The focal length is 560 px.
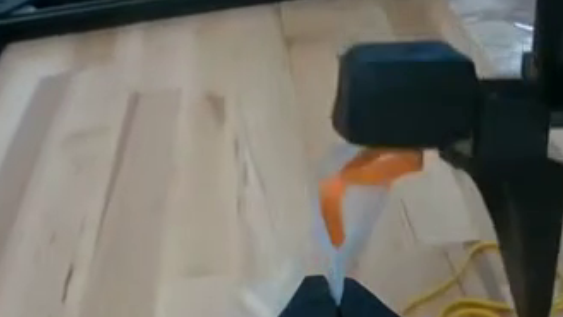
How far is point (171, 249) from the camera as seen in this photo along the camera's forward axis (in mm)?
317

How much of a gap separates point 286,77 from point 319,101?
43mm

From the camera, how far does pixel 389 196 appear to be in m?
0.328

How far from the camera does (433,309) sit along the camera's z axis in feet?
0.872

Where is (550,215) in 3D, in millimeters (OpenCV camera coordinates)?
(87, 18, 179)

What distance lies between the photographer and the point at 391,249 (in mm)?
298

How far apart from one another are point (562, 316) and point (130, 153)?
0.286m

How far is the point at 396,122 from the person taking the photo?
0.564 ft

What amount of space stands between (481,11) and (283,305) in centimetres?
32.9

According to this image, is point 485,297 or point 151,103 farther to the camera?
point 151,103

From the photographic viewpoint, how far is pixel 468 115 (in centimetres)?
17.2

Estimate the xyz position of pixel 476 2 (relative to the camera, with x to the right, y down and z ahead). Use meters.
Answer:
(0.169, -0.134, 0.494)

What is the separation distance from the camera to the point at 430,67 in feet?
0.555

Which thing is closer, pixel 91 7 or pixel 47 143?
pixel 47 143

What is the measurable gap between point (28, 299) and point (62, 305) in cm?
2.3

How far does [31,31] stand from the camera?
546mm

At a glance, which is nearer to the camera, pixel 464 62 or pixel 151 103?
pixel 464 62
